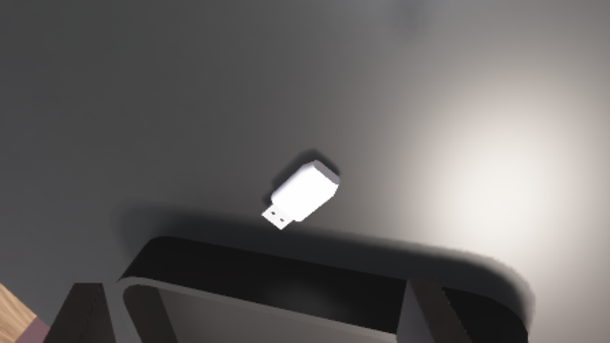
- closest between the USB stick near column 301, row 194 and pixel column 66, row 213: the USB stick near column 301, row 194
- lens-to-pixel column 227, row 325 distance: 12 inches
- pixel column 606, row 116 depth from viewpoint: 6 inches
